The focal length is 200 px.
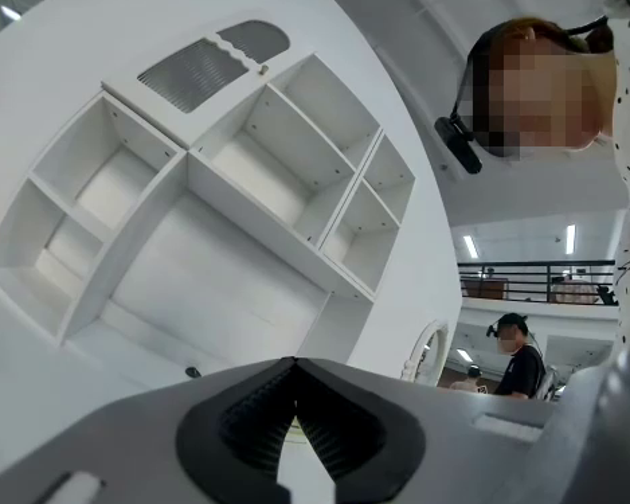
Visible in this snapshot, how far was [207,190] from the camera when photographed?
50.5 centimetres

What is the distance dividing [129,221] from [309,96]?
0.822 m

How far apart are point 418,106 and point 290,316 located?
17.264 feet

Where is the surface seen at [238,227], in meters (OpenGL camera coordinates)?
(-0.263, 0.086, -0.667)

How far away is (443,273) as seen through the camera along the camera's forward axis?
162.0 centimetres

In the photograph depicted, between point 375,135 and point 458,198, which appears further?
point 458,198

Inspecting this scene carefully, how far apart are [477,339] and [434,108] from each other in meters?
5.407

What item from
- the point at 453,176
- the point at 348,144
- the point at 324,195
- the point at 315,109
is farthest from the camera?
the point at 453,176

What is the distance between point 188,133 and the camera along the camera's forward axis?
1.147 feet

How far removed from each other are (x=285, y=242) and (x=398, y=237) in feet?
1.456

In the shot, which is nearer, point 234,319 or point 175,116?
point 175,116

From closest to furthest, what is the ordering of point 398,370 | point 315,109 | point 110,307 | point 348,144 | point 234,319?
point 110,307
point 234,319
point 315,109
point 348,144
point 398,370

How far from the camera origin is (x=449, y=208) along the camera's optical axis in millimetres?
4811

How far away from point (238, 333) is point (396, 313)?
92.0cm

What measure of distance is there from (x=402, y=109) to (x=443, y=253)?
4.105 feet

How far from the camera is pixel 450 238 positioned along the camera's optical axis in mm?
1770

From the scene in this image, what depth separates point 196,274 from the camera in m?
0.578

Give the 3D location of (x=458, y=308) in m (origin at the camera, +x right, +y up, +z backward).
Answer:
(1.556, -0.588, -1.912)

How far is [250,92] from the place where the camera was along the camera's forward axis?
0.433 m

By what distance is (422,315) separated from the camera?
1.361m

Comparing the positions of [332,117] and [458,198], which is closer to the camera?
[332,117]

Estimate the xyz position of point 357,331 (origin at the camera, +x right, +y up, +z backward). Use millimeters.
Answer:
(144, -260, -634)

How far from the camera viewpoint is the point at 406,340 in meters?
1.229
